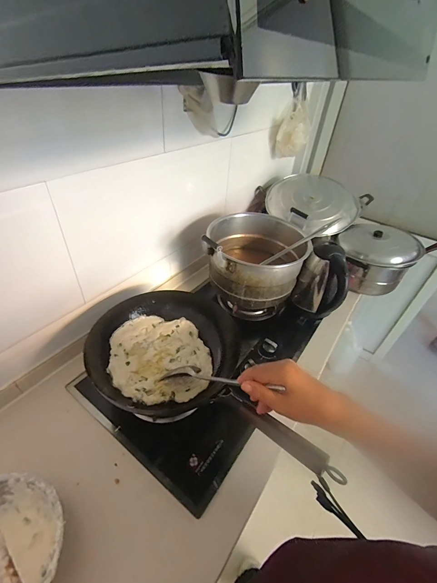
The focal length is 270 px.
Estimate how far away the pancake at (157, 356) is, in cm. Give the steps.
Opposite edges: (106, 368), (213, 368)
Real size ~ 24.6 cm
Size in the image = 213 - 106 = 107 px
Distance = focal length * real size / size in the image = 270 * 24.6 / 107 = 62.1 cm
